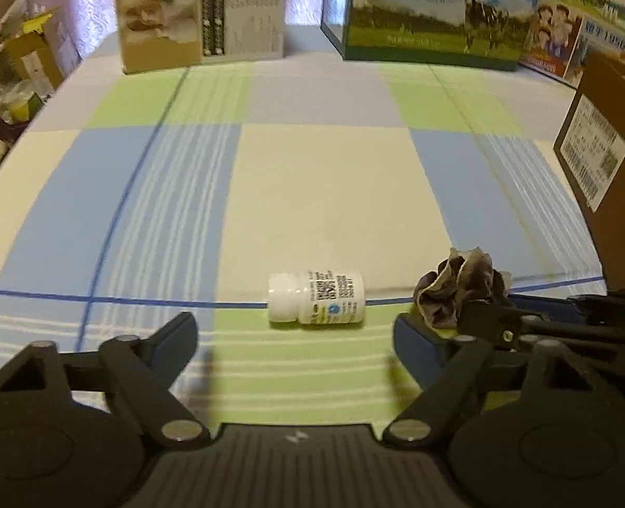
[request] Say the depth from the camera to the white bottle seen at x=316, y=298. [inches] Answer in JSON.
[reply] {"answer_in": 7.3}
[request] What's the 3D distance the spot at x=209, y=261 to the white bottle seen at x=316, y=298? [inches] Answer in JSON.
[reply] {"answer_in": 2.8}
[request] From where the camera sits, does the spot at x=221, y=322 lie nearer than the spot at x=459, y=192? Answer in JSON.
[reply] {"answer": true}
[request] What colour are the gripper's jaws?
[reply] The gripper's jaws are black.
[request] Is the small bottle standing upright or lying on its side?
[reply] Lying on its side
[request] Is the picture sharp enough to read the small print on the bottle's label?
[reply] No, the image is too soft and low in detail to read the small print.
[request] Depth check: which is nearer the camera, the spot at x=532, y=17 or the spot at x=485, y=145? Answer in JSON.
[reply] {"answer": "spot at x=485, y=145"}
